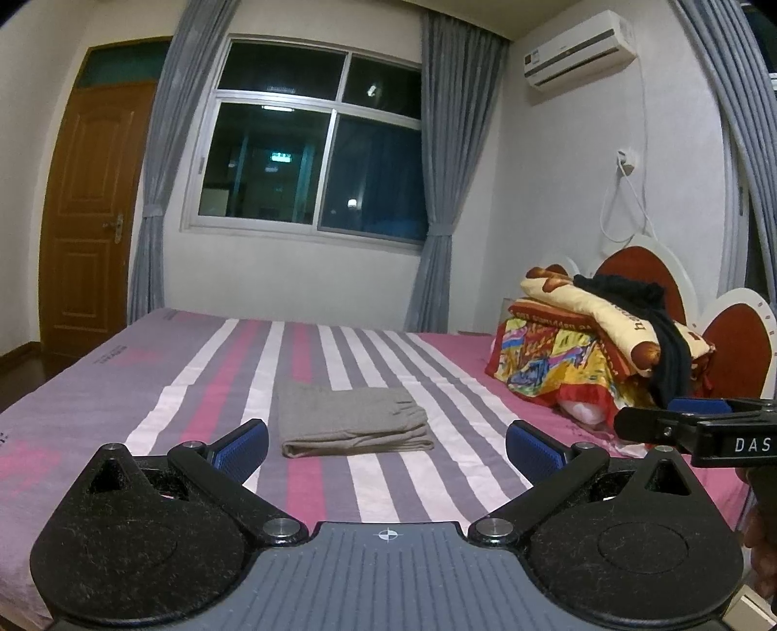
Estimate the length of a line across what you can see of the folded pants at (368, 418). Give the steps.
True size ~ 30.5 cm
Endpoints: (276, 418), (428, 418)
Apparent size = 428 - 276 = 152 px
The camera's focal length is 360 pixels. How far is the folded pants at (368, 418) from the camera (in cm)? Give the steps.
Depth = focal length * true size / apparent size = 360 * 30.5 / 152 = 72.2 cm
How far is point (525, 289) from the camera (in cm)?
120.9
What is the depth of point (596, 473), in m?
0.077
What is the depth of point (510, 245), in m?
2.194
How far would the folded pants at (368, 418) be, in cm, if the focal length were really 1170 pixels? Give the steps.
Depth = focal length * true size / apparent size = 1170 * 30.5 / 152 = 234.8 cm
